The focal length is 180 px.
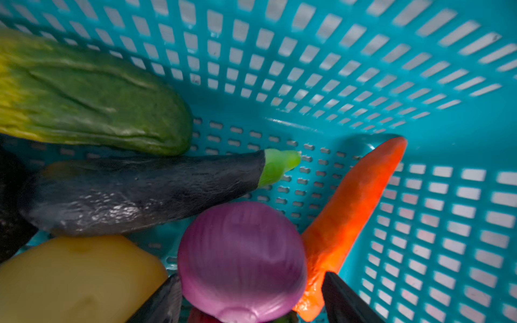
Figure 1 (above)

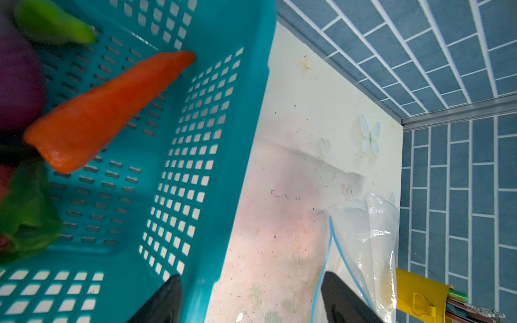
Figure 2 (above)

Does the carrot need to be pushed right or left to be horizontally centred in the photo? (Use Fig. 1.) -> left
